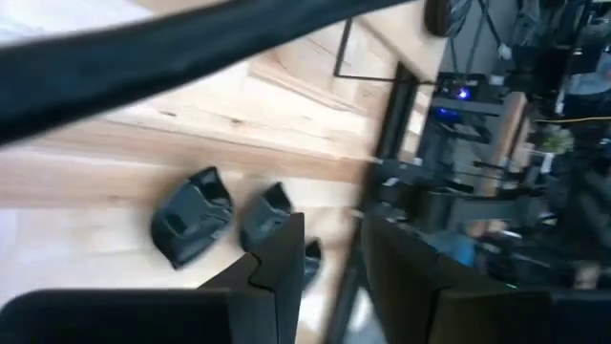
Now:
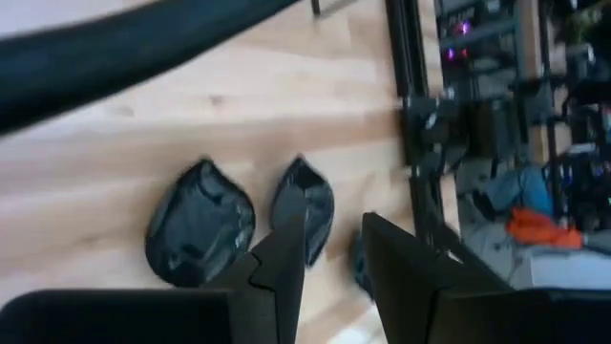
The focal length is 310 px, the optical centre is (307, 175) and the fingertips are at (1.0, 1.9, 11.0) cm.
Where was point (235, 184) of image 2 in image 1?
[226, 190]
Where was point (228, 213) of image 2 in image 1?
[215, 211]
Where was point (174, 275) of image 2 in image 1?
[164, 243]
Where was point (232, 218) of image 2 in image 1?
[217, 215]
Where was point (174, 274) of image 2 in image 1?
[163, 243]
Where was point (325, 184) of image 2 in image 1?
[289, 206]
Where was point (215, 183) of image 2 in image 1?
[213, 186]
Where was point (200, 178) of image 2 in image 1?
[204, 179]
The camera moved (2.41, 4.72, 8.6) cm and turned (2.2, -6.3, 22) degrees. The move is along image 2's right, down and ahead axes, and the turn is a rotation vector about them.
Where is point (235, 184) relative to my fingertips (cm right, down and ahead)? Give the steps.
Match in image 1: (226, 190)
Lens distortion: small
With the camera's turn undone = (226, 190) rotated by (-2.2, 6.3, -22) degrees = (274, 224)
Parallax in y = 224 − 184 = 40 px
Pixels from centre = 224 − 175 = 49 px
Depth = (focal length × move down − pixels from centre × move ahead) ÷ parallax = (310 × 4.72 − 49 × 8.6) ÷ 40 = (1463.2 − 421.4) ÷ 40 = 1041.8 ÷ 40 = 26.0 cm
Right of the camera = (x − centre x) × depth ÷ focal length = (235 − 307) × 26.0 ÷ 310 = -6.0 cm
Down from the camera = (y − centre y) × depth ÷ focal length = (184 − 175) × 26.0 ÷ 310 = 0.8 cm
From the fingertips = (right, down, depth) − fingertips = (-6.0, 0.8, 26.0) − (1.0, 1.9, 11.0) = (-7.0, -1.1, 15.0) cm
Between the fingers? no
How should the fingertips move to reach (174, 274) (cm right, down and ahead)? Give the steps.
Match in image 1: (163, 243)
Lens distortion: small
With the camera's turn undone = (163, 243) rotated by (-2.2, 6.3, -22) degrees = (237, 294)
Parallax in x = 237 − 174 = 63 px
Pixels from centre = 237 − 307 = -70 px
Depth = (focal length × move right − pixels from centre × move ahead) ÷ parallax = (310 × 2.41 − (-70) × 8.6) ÷ 63 = (747.1 − (-602)) ÷ 63 = 1349.1 ÷ 63 = 21.4 cm
Right of the camera = (x − centre x) × depth ÷ focal length = (174 − 307) × 21.4 ÷ 310 = -9.2 cm
Down from the camera = (y − centre y) × depth ÷ focal length = (274 − 175) × 21.4 ÷ 310 = 6.8 cm
From the fingertips = (right, down, depth) − fingertips = (-9.2, 6.8, 21.4) − (1.0, 1.9, 11.0) = (-10.2, 4.9, 10.4) cm
Between the fingers? no
